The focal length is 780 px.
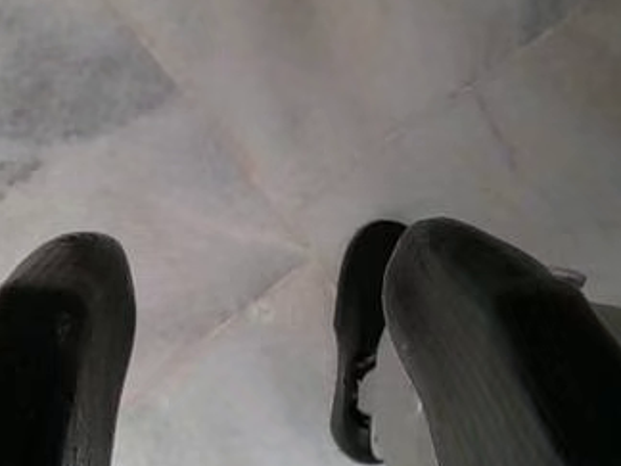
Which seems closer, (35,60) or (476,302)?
(476,302)

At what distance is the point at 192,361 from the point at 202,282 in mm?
66

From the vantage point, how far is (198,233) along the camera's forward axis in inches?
25.58

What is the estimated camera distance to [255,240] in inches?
25.73

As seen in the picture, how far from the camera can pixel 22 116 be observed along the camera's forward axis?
63.8 centimetres

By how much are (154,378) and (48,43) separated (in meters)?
0.300

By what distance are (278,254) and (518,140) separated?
0.219 m

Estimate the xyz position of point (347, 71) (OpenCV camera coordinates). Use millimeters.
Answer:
(30, -135, 659)

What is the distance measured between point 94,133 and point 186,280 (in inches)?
5.82

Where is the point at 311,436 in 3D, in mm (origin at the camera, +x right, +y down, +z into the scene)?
(-1, 168, 657)

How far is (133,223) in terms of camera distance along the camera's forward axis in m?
0.646

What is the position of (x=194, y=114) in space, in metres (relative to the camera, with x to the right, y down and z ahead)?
(-0.099, -0.100, 0.650)

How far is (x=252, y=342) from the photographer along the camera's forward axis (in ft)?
2.142

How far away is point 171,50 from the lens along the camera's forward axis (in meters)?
0.648

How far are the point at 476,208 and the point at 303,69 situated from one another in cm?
18.3

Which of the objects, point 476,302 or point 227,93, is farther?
point 227,93

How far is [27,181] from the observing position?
63.9 centimetres

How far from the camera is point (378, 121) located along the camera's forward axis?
661mm

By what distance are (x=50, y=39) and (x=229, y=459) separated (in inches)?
15.22

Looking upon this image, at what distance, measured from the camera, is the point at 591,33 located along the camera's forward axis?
675 mm
